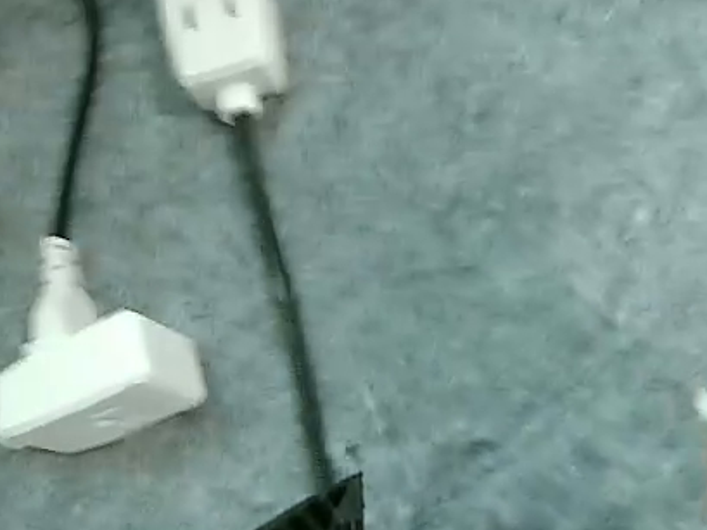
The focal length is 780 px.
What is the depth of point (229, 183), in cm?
20.9
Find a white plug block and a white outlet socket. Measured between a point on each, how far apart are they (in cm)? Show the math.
White plug block: pixel (99, 378), depth ≈ 18.4 cm
White outlet socket: pixel (220, 28), depth ≈ 19.8 cm
Difference in the image plane ≈ 9.1 cm
Depth difference = 19.8 − 18.4 = 1.4 cm
Distance = √(difference in the image plane² + depth difference²) = √(9.1² + 1.4²) = 9.2 cm
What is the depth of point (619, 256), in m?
0.190
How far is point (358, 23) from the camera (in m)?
0.202
